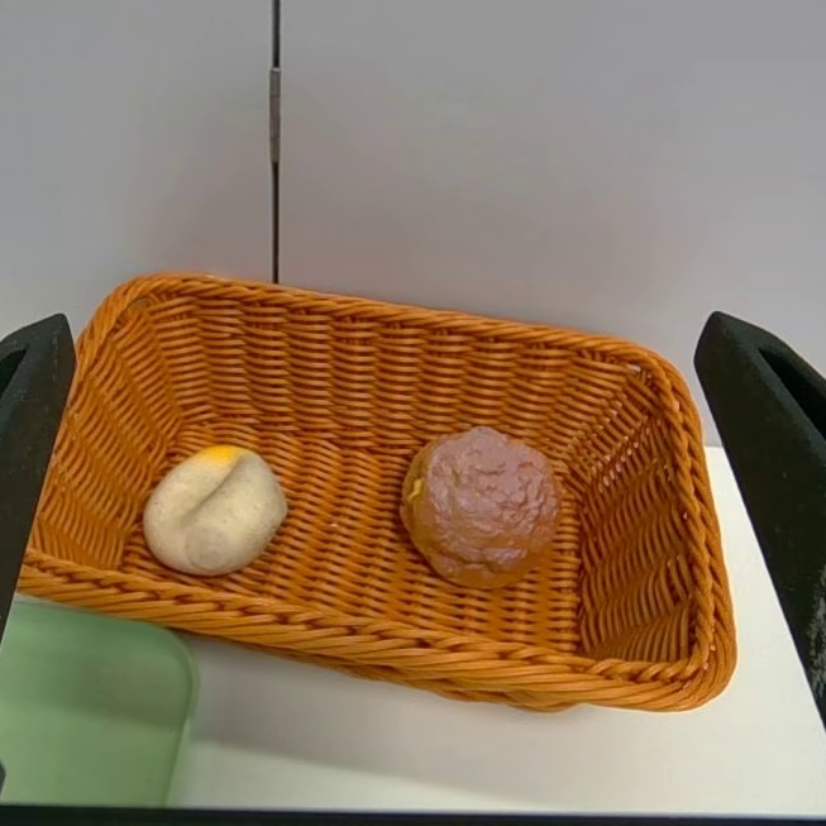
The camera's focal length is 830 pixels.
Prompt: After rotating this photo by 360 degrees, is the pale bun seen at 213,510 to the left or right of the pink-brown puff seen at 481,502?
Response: Left.

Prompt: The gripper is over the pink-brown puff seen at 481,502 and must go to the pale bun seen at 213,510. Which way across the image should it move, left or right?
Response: Left.

